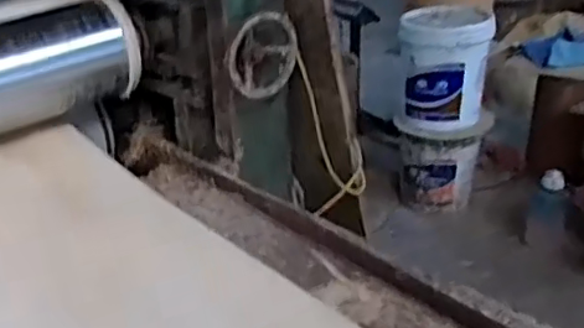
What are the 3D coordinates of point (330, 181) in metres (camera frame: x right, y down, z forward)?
(0.079, 0.040, 1.552)

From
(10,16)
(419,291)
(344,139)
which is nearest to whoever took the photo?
(419,291)

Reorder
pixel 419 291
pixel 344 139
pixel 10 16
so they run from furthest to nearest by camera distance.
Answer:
pixel 344 139, pixel 10 16, pixel 419 291

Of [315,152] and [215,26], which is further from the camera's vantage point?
[315,152]

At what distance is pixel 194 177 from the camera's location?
134.1 centimetres

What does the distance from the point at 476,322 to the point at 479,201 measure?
1.805m

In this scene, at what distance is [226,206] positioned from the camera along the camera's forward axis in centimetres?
125.3

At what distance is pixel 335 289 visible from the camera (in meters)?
1.038

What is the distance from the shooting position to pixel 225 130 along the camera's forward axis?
1447mm

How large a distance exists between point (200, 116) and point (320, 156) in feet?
0.909

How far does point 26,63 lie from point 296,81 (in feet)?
1.811

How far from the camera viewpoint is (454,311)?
955 millimetres

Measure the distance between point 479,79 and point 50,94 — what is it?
1.589 m

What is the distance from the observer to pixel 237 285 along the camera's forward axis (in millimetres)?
953

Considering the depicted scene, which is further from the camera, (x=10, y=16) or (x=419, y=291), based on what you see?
(x=10, y=16)

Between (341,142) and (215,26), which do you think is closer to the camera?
(215,26)

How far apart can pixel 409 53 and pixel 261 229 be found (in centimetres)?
151.2

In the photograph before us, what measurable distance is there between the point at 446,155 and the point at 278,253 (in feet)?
5.305

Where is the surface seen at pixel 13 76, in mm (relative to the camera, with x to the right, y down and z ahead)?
(-544, -174, 1291)

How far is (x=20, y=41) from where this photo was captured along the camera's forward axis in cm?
127.9

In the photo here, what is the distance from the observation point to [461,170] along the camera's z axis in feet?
8.826

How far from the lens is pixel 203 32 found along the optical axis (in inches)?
54.30

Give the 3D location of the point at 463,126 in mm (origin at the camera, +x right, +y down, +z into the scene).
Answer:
(569, -122, 2510)
